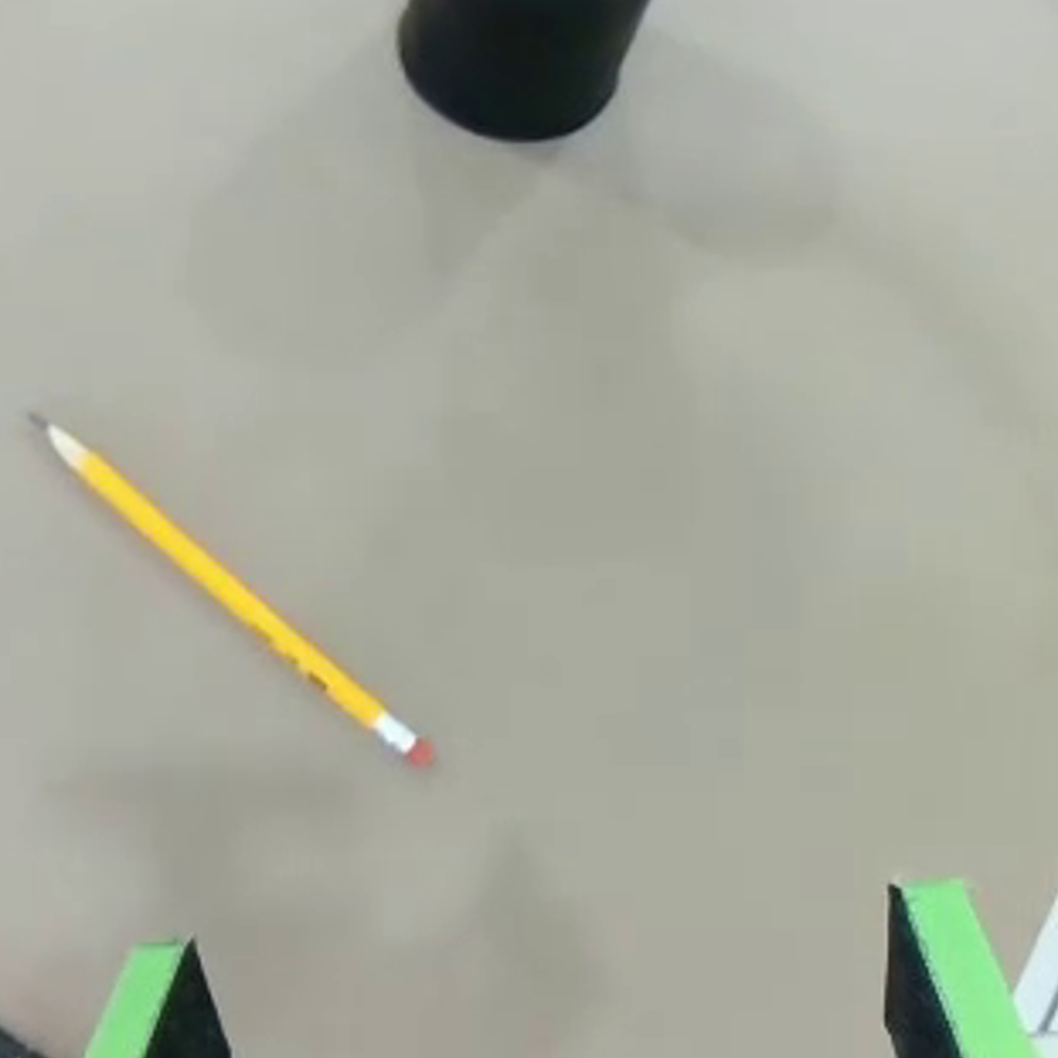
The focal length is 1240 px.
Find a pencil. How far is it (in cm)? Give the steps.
Location: (93, 471)
Edges: (32, 418), (427, 762)
Apparent size = sqrt((427 - 32)^2 + (762 - 418)^2) = 524 px
Actual size ≈ 16.3 cm
Distance = focal length * actual size / apparent size = 1240 * 16.3 / 524 = 38.6 cm
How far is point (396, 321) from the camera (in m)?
0.392
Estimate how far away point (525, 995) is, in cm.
35.7
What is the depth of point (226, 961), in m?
0.342
